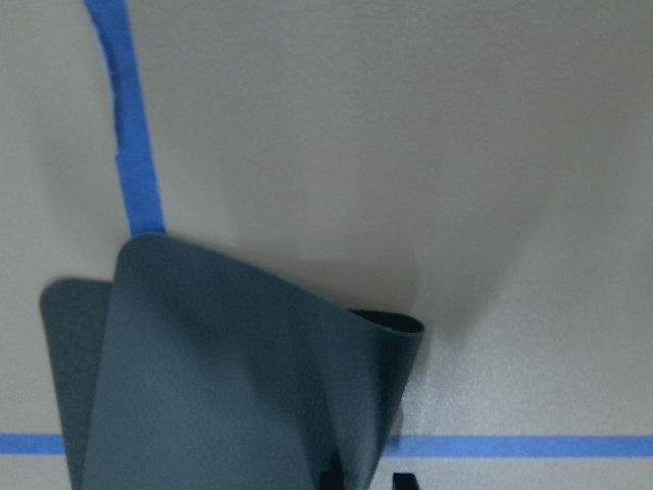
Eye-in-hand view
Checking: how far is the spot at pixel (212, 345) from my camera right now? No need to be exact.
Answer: 6 inches
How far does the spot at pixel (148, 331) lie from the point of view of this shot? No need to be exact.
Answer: 6 inches
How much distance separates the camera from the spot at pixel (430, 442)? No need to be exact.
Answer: 6 inches
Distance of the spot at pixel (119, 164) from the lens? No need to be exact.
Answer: 5 inches
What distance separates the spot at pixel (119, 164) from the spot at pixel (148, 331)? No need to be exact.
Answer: 2 inches
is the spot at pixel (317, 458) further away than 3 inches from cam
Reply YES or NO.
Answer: YES
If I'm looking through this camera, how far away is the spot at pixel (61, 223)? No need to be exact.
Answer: 5 inches
